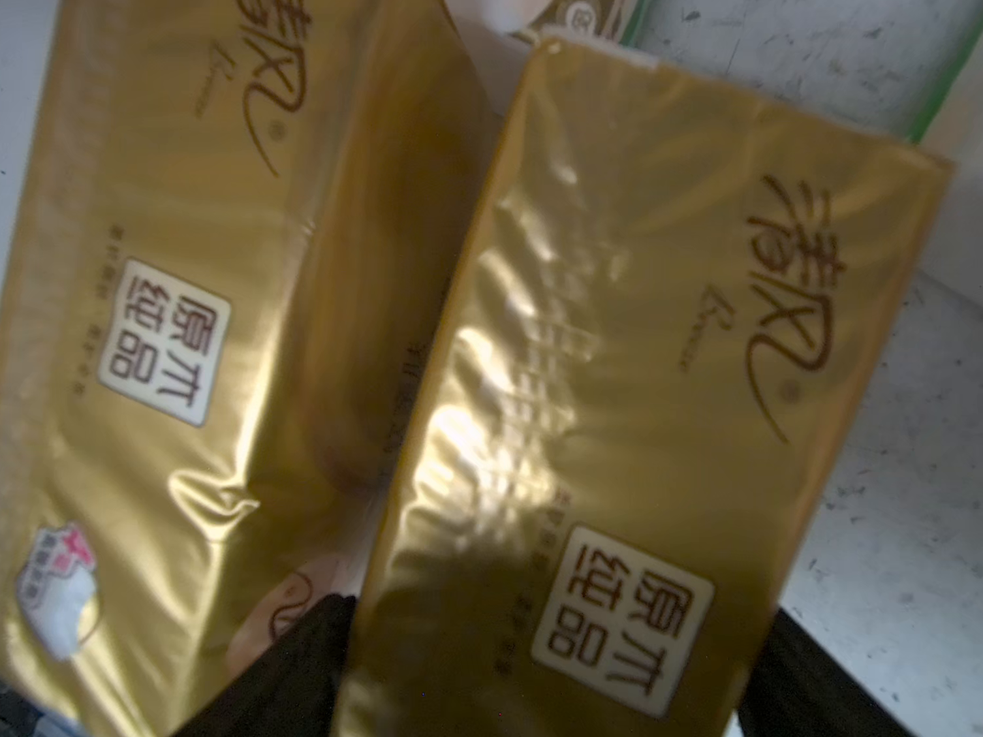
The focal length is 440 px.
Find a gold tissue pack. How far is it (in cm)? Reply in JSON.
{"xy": [686, 265], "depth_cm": 6.7}
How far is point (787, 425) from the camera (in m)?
0.067
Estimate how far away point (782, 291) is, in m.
0.065
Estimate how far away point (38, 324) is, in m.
0.087
